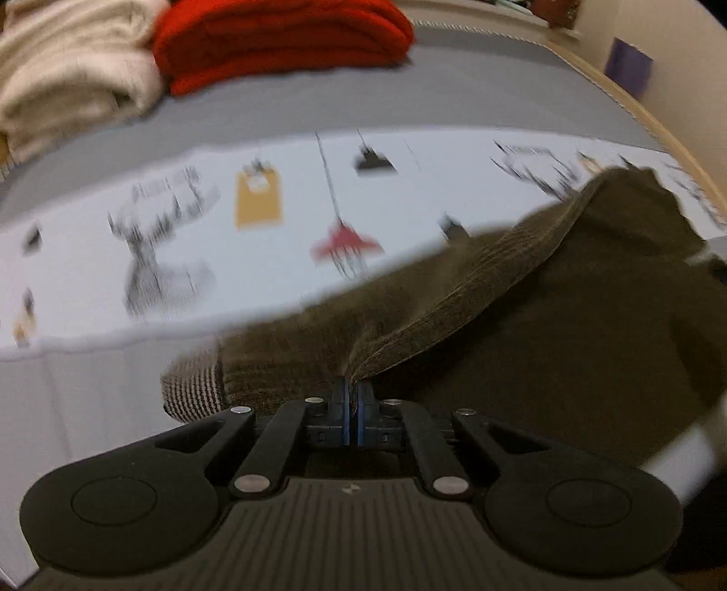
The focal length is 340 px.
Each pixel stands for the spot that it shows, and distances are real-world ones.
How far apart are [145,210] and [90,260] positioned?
10.9 cm

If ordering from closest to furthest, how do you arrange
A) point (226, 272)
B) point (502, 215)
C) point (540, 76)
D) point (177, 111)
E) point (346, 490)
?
point (346, 490) < point (226, 272) < point (502, 215) < point (177, 111) < point (540, 76)

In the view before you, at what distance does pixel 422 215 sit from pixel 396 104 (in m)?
0.31

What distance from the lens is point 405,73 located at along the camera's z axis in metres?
0.66

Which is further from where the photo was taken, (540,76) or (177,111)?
(540,76)

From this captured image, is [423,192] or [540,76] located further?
[540,76]

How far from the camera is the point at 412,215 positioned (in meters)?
0.41

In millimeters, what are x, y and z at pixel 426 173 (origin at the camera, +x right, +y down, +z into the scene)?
(105, -187, 454)

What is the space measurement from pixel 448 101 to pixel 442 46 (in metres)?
0.47

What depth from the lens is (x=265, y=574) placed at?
1.48 inches

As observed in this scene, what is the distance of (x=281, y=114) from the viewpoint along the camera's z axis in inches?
21.29

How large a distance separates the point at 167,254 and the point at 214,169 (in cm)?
16.7

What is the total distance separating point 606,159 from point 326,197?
0.62 m

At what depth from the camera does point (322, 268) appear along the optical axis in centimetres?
36.2

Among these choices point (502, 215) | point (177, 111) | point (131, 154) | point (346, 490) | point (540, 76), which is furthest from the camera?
point (540, 76)

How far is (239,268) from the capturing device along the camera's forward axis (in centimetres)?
36.1

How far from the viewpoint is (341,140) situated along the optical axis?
0.49 meters

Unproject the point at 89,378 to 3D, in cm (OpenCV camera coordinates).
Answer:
(-29.0, 8.1, 28.4)

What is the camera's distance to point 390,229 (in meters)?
0.40

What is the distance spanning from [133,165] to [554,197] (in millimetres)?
713

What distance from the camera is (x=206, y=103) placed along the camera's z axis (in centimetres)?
58.2

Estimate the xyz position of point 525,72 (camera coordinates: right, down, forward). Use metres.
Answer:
(0.527, -0.708, 0.759)

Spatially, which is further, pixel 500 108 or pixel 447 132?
pixel 500 108
